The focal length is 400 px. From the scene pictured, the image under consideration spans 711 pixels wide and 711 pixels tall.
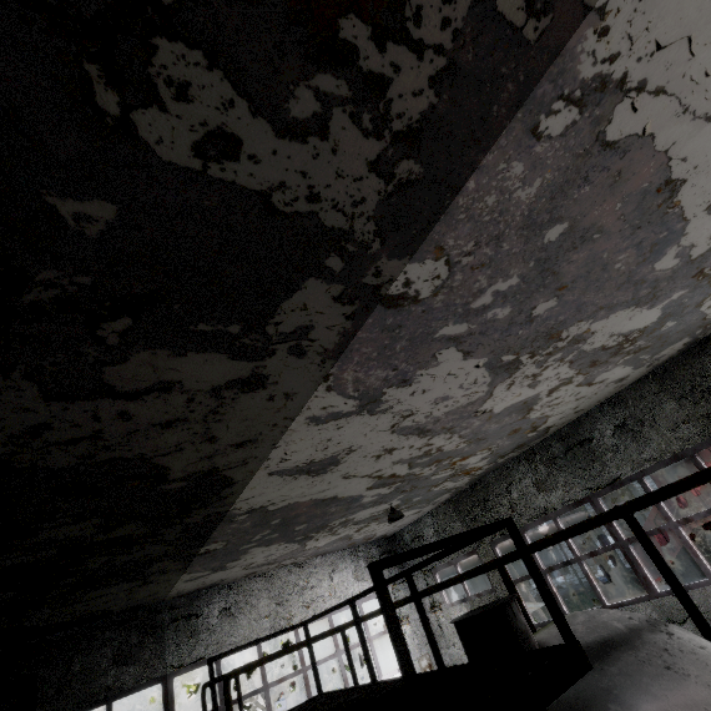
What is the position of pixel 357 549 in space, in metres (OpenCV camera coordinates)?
(0.08, 7.89, 16.48)

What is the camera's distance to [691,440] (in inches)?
356

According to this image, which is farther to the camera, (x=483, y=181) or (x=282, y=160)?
(x=483, y=181)

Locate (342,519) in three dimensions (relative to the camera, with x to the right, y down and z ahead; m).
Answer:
(-0.37, 4.69, 11.57)

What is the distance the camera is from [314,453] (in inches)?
263

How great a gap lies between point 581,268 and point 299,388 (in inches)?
144

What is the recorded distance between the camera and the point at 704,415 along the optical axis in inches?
348

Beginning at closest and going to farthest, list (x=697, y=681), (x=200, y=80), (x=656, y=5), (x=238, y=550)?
(x=200, y=80) → (x=656, y=5) → (x=697, y=681) → (x=238, y=550)

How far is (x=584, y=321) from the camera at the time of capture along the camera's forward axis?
5.97 meters

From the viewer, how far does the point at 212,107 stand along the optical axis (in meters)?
2.10

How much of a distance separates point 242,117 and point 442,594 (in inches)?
666

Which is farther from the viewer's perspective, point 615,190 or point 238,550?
point 238,550

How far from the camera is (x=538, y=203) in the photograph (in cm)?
355

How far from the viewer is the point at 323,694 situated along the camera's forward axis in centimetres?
461

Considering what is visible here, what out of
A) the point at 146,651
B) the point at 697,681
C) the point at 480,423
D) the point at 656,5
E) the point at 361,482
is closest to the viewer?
the point at 656,5

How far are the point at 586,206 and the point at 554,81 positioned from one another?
1.53 meters

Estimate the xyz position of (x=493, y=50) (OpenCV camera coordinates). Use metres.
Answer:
(0.82, -1.82, 2.33)

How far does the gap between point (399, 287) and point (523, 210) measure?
4.26ft

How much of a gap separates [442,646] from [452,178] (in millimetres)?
17197

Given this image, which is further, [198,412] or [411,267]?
[198,412]

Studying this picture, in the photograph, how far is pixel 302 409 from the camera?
17.3 feet

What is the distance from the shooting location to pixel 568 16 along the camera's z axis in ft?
7.58

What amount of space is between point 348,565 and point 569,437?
9.81 meters
